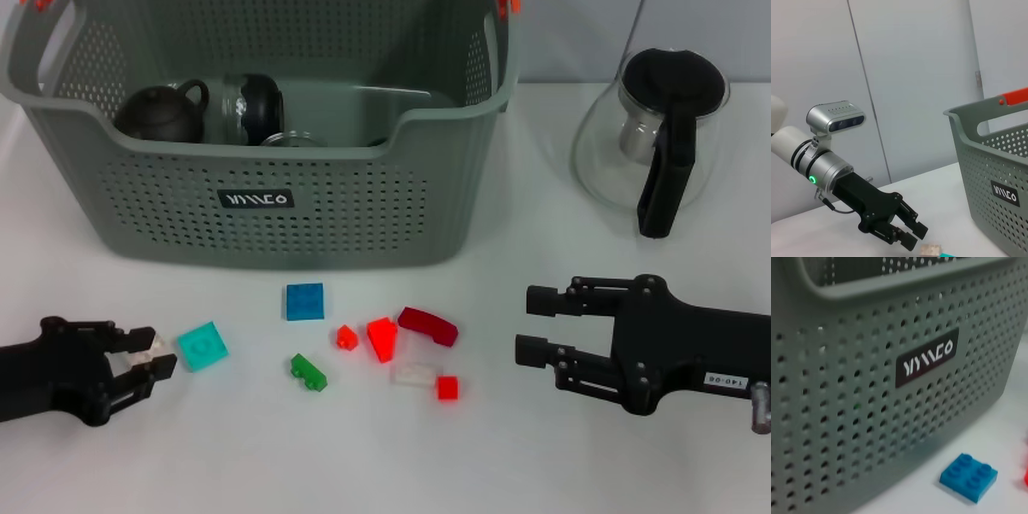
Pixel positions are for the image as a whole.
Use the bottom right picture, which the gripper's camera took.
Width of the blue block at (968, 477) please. 3.2 cm
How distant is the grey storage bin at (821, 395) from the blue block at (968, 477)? 14.9 cm
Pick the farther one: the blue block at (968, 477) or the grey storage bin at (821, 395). the blue block
